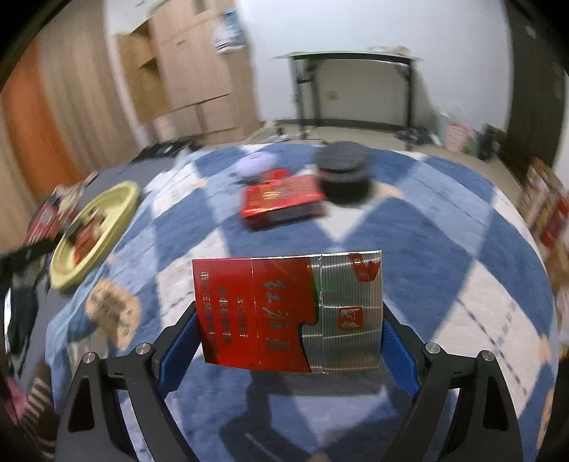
Longest side of the red box at (277,201) — how long?
Options: 0.146 metres | 0.092 metres
0.092 metres
What's the as-the-crow-flies distance from the yellow basin at (117,203) to the red box at (277,201)?
Options: 0.222 metres | 0.457 metres
0.457 metres
For this image, determine the depth of the yellow basin.
Options: 0.712 metres | 0.285 metres | 0.451 metres | 0.181 metres
0.451 metres
